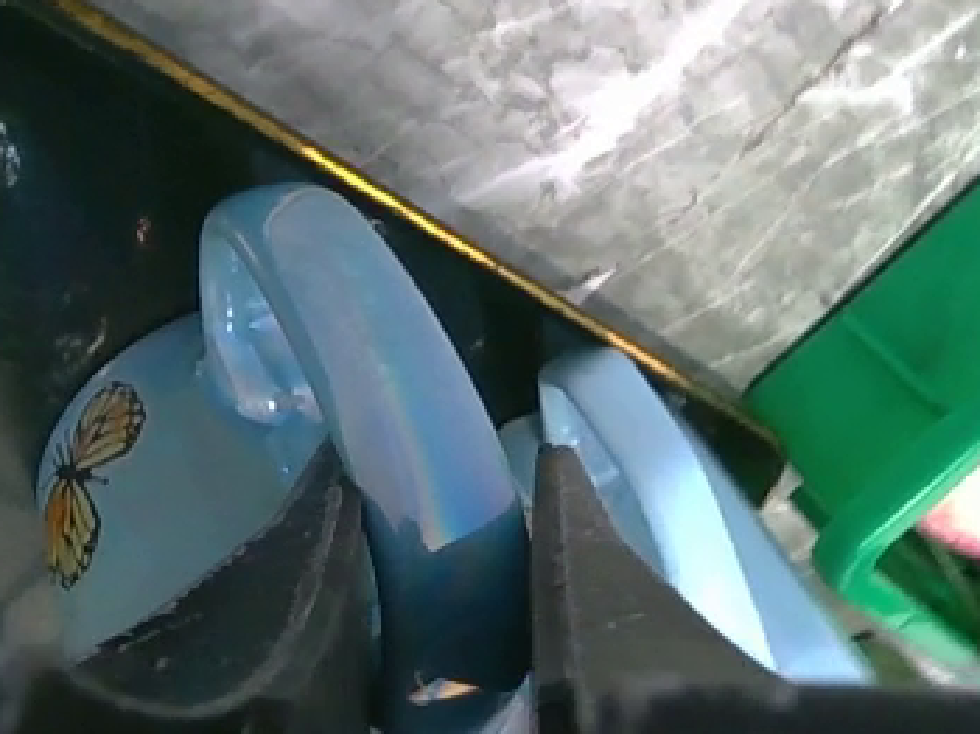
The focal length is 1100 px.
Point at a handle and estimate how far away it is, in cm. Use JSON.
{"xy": [315, 320], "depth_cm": 12.9}
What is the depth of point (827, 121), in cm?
25.2
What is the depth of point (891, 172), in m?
0.28
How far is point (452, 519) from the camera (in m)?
0.12
